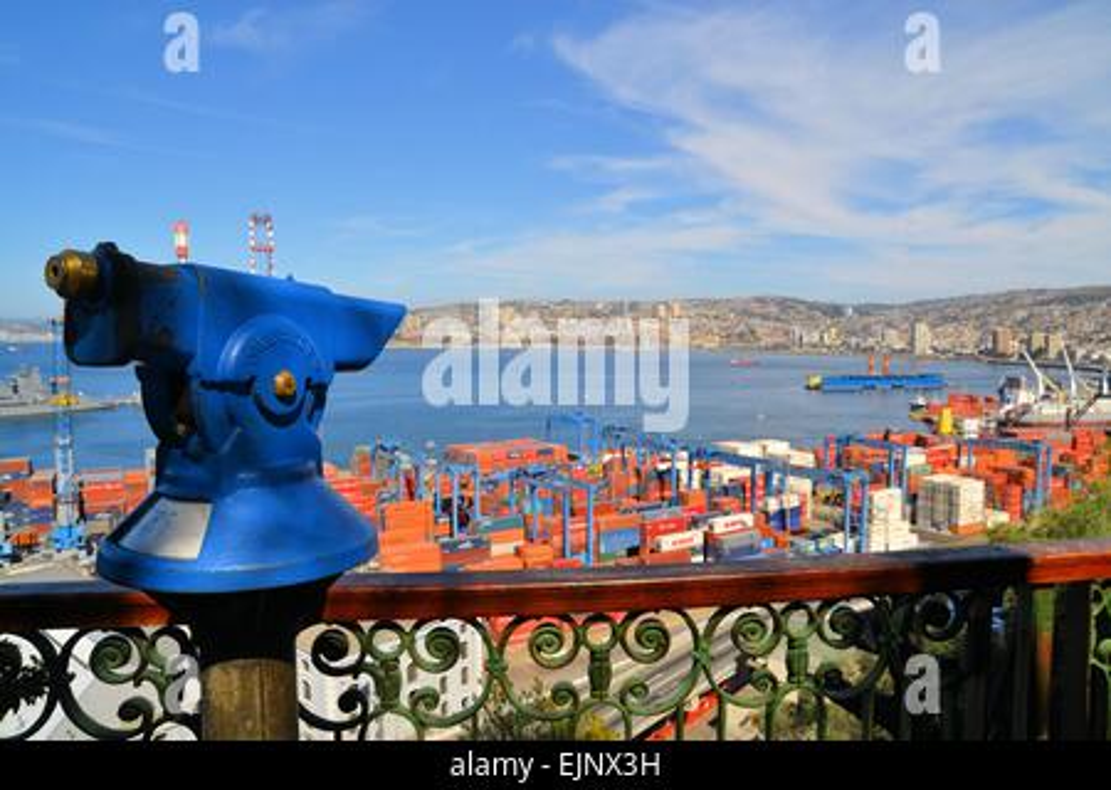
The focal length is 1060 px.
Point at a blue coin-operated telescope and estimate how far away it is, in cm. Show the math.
Pixel: (225, 418)
Endpoints: (178, 267), (277, 586)
Span in pixels = √((277 − 178)² + (586 − 267)²) = 334 px
Physical span ≈ 52.0 cm
Depth = focal length × physical span / span in pixels = 1060 × 52.0 / 334 = 165.0 cm
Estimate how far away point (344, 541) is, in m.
1.67
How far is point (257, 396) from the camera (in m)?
1.65
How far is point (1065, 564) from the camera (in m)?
1.78
